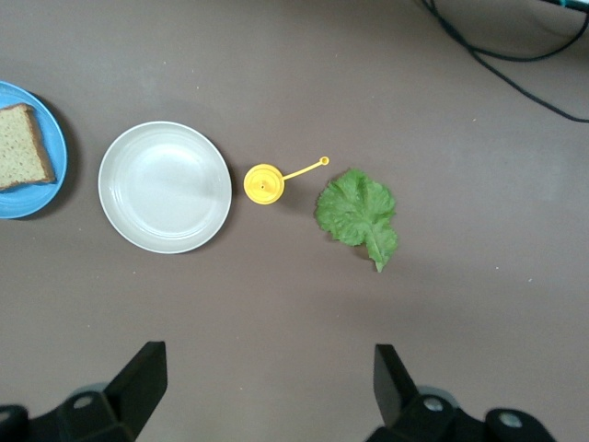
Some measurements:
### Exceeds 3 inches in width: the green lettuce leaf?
yep

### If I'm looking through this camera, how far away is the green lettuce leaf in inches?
Maybe 22.2 inches.

